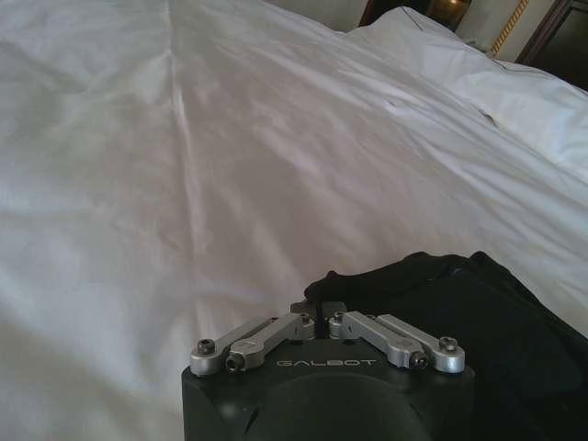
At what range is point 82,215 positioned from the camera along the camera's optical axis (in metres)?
0.214

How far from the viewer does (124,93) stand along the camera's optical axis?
1.173ft

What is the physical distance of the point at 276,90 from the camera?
20.17 inches

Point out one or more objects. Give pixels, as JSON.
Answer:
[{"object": "black fabric", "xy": [459, 313]}]

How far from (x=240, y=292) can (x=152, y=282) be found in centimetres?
4.7

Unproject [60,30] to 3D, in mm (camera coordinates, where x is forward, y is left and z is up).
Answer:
(437, 286, 238)

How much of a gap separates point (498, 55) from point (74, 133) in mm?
2293

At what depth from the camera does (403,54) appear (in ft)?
3.672

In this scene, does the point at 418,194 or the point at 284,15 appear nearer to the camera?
the point at 418,194

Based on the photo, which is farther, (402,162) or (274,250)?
(402,162)

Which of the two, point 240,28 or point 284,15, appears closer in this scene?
point 240,28

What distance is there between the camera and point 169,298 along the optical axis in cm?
19.1

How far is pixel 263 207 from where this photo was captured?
0.274m

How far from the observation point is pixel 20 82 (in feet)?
1.046

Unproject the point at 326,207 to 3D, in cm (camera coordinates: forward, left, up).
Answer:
(31.8, -2.7, 1.6)

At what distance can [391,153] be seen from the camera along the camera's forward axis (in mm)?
463

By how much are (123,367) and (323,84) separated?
0.557 meters

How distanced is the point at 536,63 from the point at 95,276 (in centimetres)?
219.4
